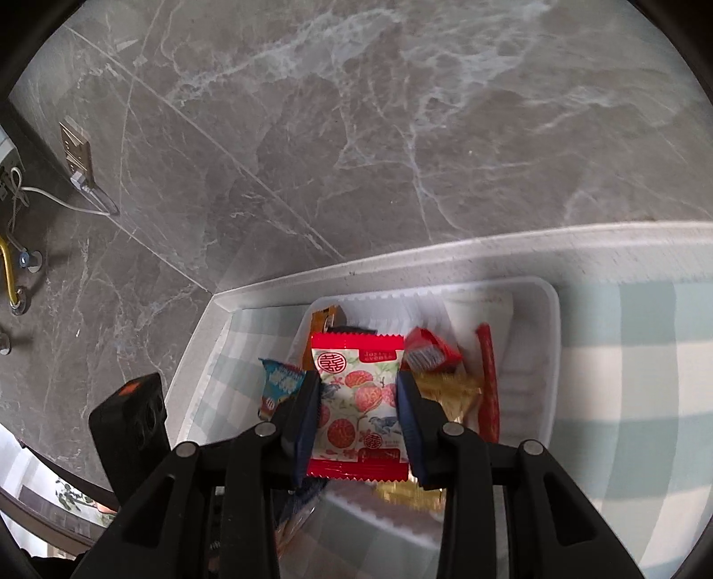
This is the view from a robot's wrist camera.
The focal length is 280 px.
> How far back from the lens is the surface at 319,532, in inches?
Somewhere near 7.6 in.
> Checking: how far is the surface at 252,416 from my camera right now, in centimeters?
About 34.7 cm from the camera.
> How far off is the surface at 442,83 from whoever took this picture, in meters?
It's about 0.098 m away.
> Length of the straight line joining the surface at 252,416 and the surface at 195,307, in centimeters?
Roughly 36.3 cm in a straight line.
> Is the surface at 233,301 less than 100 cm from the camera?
Yes
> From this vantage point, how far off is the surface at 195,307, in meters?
Roughly 0.573 m.
